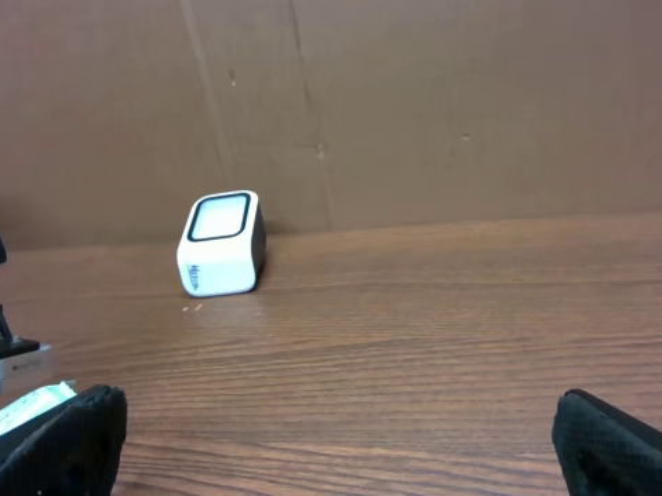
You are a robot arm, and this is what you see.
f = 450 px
**Which sits further from the lens, the point at (65,346) or the point at (486,171)? Tell me briefly.**
The point at (486,171) is further away.

**What's the range from the camera to the point at (197,320) (millimeters)? Tell me briefly.**
493 millimetres from the camera.

**Is the point at (105,91) nearer to the point the photo was taken from than the point at (36,360)?**
Nope

